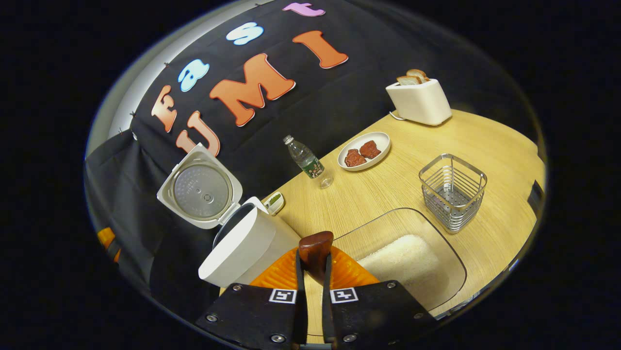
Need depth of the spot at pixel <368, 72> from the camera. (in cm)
57.0

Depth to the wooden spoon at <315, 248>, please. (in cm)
10.6

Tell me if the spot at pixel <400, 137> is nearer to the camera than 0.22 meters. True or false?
False.

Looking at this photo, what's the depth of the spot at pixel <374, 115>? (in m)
0.701

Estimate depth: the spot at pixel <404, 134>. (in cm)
46.3

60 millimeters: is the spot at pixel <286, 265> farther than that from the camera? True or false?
True.

